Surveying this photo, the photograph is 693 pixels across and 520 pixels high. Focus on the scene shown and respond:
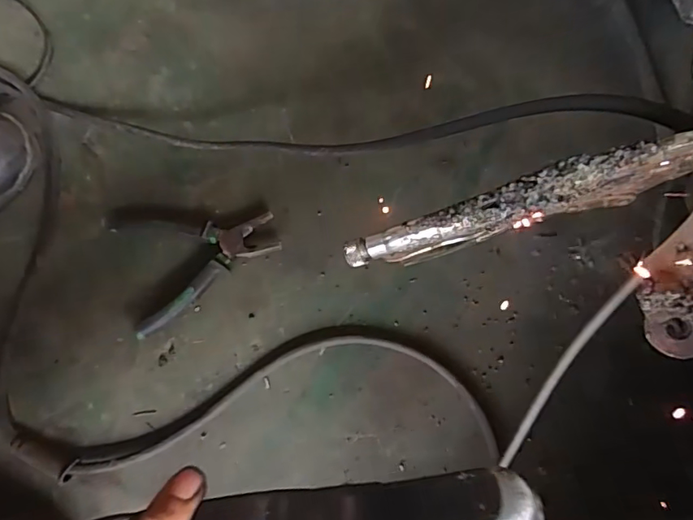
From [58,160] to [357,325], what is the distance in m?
0.368

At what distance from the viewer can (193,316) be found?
53.1 centimetres

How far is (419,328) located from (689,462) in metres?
0.283

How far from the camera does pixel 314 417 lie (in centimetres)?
50.6

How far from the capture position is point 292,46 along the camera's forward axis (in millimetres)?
615

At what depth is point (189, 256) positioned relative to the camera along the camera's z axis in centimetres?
54.1

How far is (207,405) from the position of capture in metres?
0.508

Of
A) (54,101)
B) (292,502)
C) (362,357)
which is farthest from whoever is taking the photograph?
(54,101)

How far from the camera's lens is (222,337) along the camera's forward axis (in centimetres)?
52.9

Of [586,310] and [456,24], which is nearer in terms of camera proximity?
[586,310]

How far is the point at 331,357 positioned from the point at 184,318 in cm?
15.5

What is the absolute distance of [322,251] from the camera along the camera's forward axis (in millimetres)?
553

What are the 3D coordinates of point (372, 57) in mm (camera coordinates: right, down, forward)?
(31, -241, 614)

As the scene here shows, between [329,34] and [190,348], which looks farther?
[329,34]

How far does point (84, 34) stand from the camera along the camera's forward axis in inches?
24.14

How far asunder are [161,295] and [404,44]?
401mm

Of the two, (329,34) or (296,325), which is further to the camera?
(329,34)

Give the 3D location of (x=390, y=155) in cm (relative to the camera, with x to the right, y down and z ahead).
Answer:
(4.8, -11.4, 56.5)

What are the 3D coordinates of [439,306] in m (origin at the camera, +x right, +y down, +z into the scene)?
(0.097, 0.049, 0.539)

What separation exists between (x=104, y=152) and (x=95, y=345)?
0.212 meters

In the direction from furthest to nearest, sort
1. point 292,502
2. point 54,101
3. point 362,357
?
point 54,101
point 362,357
point 292,502

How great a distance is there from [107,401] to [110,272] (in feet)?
0.422

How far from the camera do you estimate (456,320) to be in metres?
0.535
